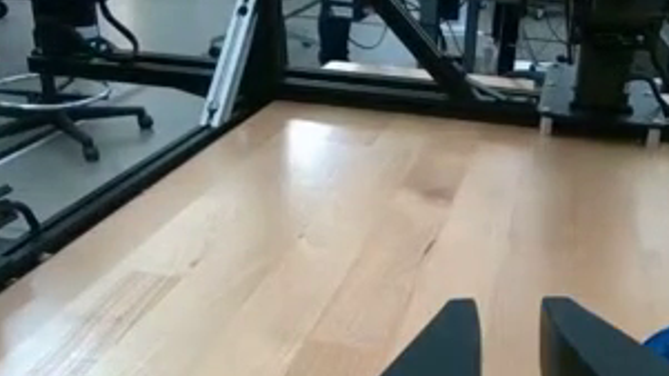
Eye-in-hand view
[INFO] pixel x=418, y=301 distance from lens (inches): 17.4
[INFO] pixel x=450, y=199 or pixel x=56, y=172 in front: pixel x=450, y=199
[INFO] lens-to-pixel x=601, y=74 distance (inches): 28.0
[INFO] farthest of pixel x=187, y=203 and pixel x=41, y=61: pixel x=41, y=61
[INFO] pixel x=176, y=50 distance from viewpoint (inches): 39.8
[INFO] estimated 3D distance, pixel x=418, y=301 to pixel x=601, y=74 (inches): 15.6
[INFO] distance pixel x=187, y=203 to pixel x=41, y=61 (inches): 18.7
